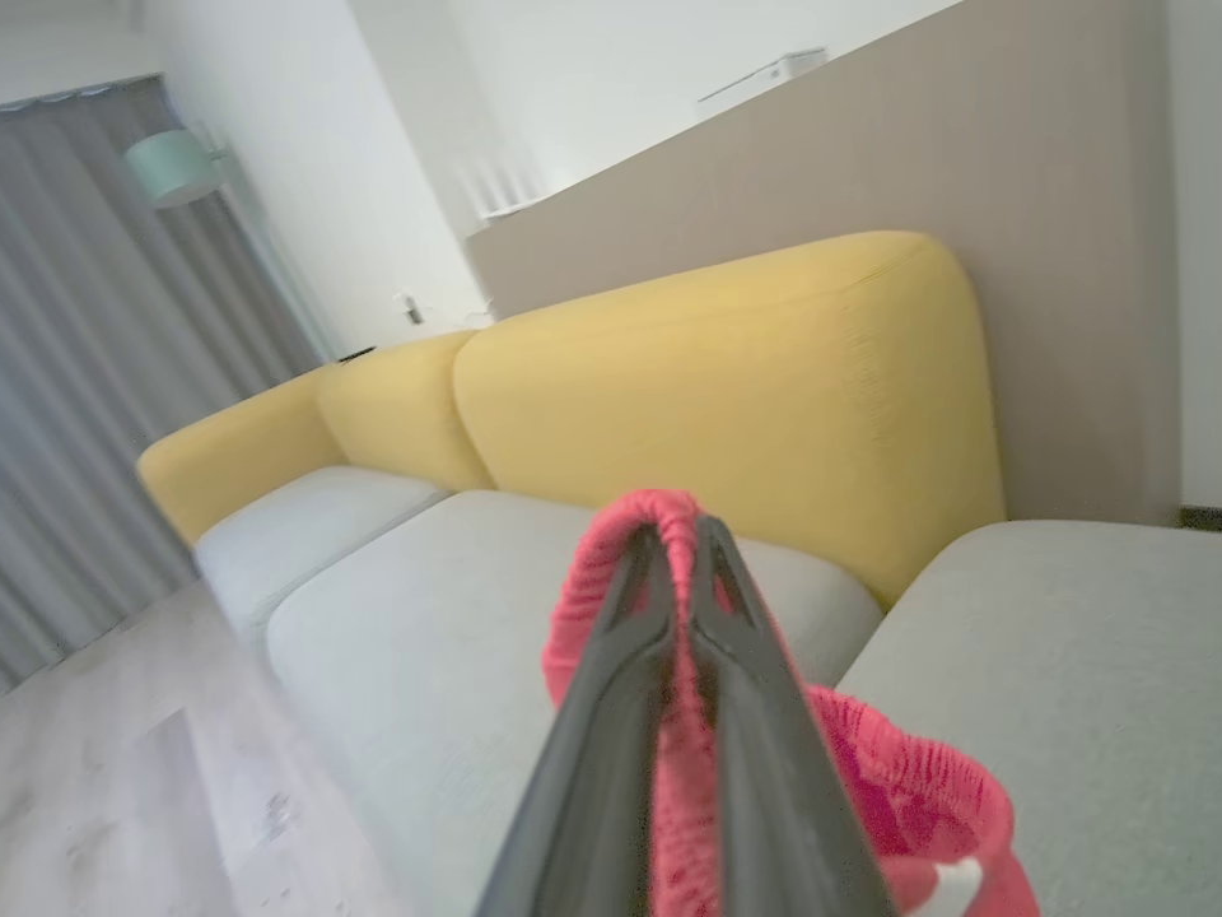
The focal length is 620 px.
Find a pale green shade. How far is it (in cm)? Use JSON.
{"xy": [171, 163], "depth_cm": 227.6}
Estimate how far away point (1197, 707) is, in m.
0.421
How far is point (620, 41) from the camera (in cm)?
134.0
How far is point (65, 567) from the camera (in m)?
2.555
